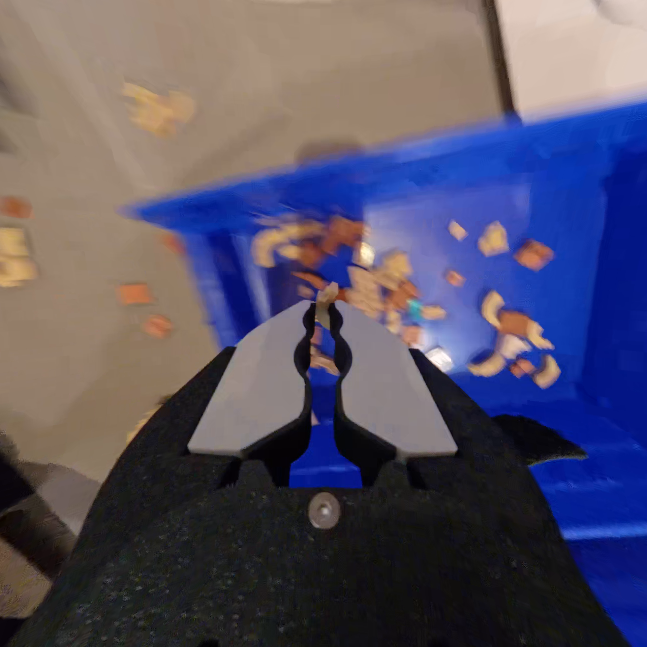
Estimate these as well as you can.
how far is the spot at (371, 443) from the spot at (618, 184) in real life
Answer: 239 mm
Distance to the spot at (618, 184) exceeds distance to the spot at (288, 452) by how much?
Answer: 103 mm
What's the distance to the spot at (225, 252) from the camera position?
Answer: 191 mm
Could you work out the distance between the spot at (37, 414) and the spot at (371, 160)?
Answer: 401 mm
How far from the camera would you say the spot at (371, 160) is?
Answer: 100 mm
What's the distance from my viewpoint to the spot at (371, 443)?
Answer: 67 mm
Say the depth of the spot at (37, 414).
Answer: 286 mm
